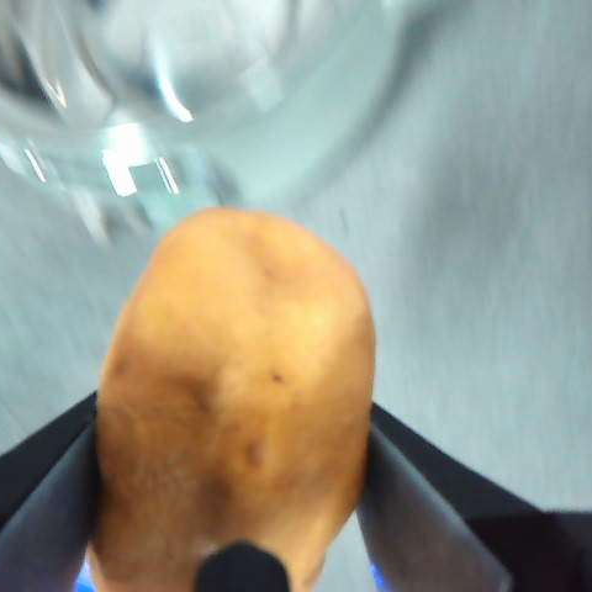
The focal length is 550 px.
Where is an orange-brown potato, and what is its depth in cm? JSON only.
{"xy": [238, 384], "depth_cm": 8.6}
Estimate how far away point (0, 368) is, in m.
0.375
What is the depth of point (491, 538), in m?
0.072
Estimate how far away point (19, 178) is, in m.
0.384
